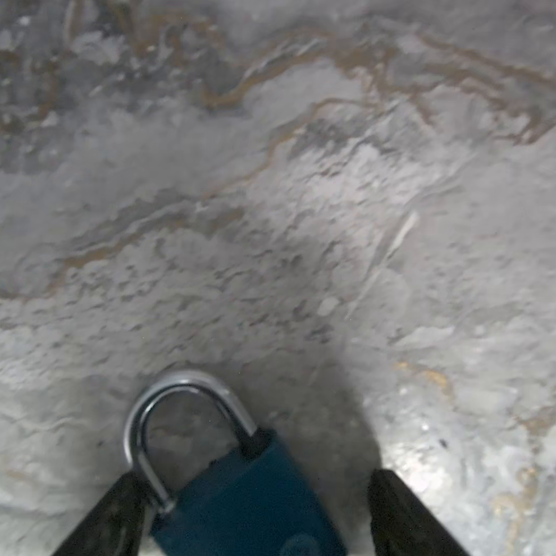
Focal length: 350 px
Give me the side offset to the padlock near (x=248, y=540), measured from the fingertips. In cm, please. Tell me briefly.
Answer: Something like 0.2 cm left.
what depth is the padlock at
In cm, please. Answer in a sentence.
Answer: It's about 8.2 cm away.
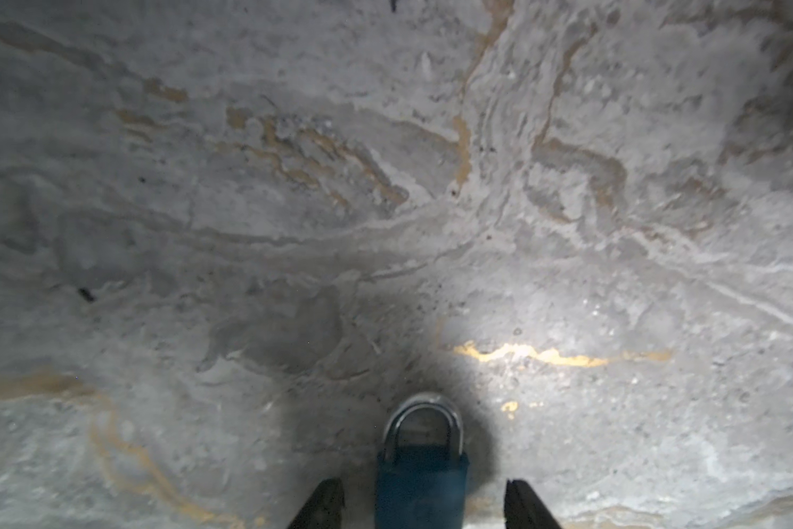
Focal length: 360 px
Give me the side offset to the steel shackle, measured from the fingertips. In cm, please. Tell me briefly.
Answer: Something like 0.1 cm right.
what depth is the steel shackle at
In cm, please. Answer in a sentence.
Answer: It's about 9.6 cm away.
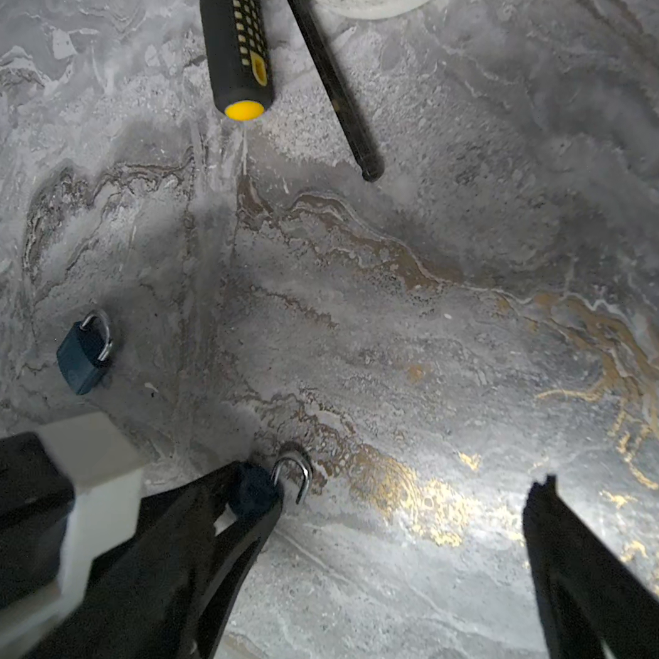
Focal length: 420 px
Give me the side offset to the blue padlock, measured from the fingertips. In cm, please. Tell me briefly.
Answer: Something like 18.9 cm left.
what depth is the blue padlock at
In cm, please. Answer in a sentence.
Answer: It's about 28.7 cm away.
